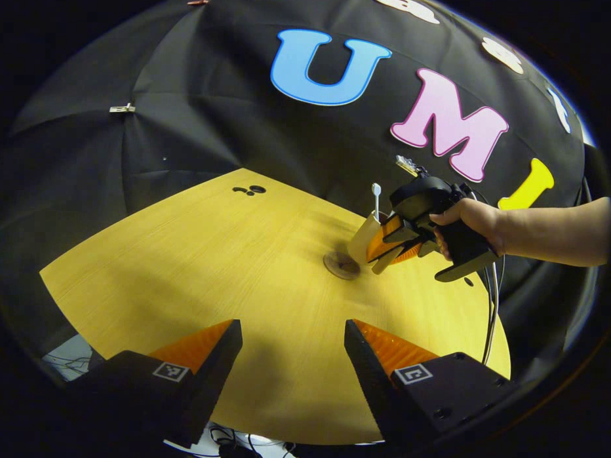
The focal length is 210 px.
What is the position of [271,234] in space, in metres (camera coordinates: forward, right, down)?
(0.459, -0.076, 0.015)

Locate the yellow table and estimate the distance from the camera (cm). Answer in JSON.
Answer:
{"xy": [218, 265], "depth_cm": 32.7}

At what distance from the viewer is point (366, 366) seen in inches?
3.51

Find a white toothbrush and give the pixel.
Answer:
(375, 192)

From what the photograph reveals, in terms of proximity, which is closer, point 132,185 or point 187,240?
point 187,240

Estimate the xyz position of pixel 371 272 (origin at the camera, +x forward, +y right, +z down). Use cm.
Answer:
(47.1, 15.7, 11.7)

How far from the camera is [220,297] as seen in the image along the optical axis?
27.5 centimetres

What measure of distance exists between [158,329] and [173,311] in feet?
0.125

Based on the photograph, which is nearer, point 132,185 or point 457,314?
point 457,314

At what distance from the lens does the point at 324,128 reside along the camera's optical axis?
1.902 feet

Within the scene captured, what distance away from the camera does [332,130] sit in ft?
1.898

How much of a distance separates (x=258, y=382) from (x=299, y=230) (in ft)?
1.294

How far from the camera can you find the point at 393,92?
44.8 cm

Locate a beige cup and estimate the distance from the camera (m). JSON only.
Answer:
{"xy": [362, 240], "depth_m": 0.399}

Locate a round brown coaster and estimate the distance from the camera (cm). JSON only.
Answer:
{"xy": [341, 264], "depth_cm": 45.6}

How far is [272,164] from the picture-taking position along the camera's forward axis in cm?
70.3

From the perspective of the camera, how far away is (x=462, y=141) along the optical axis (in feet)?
1.515

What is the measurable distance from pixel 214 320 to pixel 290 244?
0.838 feet

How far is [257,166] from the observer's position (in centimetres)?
71.8

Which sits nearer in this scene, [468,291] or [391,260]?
[391,260]

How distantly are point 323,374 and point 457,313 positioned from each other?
432mm
